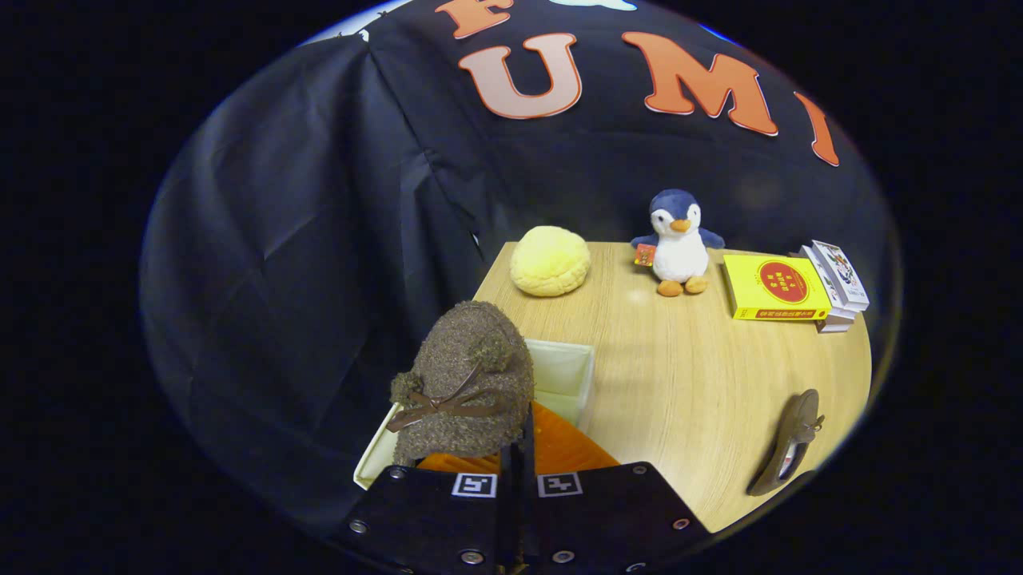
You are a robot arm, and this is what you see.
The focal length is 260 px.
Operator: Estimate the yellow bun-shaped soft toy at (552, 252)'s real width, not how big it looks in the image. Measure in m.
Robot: The yellow bun-shaped soft toy at (552, 252) measures 0.154 m across.
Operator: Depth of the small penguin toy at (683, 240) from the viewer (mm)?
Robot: Measured from the camera, the small penguin toy at (683, 240) is 424 mm away.
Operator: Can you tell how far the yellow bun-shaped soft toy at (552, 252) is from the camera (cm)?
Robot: The range from the camera to the yellow bun-shaped soft toy at (552, 252) is 48.9 cm.
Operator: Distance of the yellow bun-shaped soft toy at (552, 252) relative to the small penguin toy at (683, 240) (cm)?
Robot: The actual distance between the small penguin toy at (683, 240) and the yellow bun-shaped soft toy at (552, 252) is close to 26.3 cm.
